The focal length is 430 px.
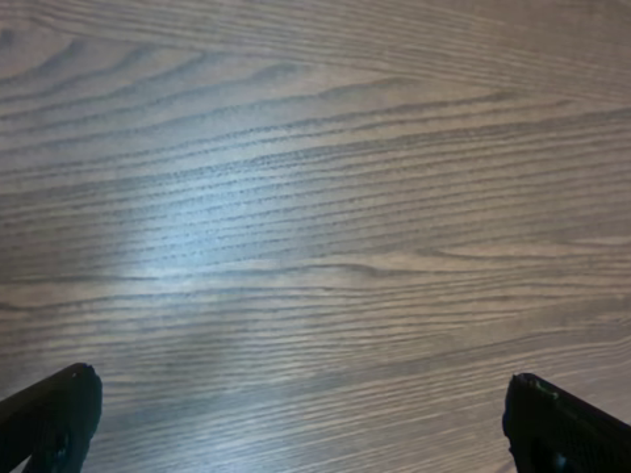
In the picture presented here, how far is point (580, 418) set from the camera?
0.07 m

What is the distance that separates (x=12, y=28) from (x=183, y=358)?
18.5cm

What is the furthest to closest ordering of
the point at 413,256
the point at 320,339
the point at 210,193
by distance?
1. the point at 413,256
2. the point at 320,339
3. the point at 210,193

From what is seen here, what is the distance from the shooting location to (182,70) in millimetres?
235

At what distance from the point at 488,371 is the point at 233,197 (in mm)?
227

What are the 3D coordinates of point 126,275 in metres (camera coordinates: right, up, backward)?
(-0.098, -0.020, -0.219)

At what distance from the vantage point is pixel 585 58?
380 millimetres

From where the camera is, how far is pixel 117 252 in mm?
218

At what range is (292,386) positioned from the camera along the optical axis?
0.837 feet

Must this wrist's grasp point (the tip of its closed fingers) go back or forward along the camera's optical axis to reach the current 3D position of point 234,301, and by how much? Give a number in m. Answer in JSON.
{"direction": "forward", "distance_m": 0.147}

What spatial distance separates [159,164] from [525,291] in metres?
0.28

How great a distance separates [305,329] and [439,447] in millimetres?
136

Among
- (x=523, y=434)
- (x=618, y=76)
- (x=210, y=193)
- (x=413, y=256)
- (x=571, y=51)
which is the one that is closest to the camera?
(x=523, y=434)

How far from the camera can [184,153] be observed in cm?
23.4

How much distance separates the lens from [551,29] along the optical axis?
0.36 meters

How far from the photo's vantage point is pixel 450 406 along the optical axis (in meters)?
0.30

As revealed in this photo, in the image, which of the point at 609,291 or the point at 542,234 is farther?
the point at 609,291

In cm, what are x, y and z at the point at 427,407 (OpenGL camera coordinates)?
(7.7, -11.8, -29.5)

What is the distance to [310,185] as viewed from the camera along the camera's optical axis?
10.42 inches

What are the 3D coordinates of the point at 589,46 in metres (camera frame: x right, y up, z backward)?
(0.243, 0.169, -0.382)

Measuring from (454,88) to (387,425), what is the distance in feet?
0.79

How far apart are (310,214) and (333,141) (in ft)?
0.16

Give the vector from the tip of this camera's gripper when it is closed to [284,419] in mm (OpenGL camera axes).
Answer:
(-15, -75, -157)

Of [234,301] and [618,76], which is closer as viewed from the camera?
[234,301]

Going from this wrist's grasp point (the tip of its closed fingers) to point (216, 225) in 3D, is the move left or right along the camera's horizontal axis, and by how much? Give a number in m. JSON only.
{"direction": "left", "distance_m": 0.053}

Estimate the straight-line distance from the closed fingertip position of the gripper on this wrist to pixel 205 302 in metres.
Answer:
0.15
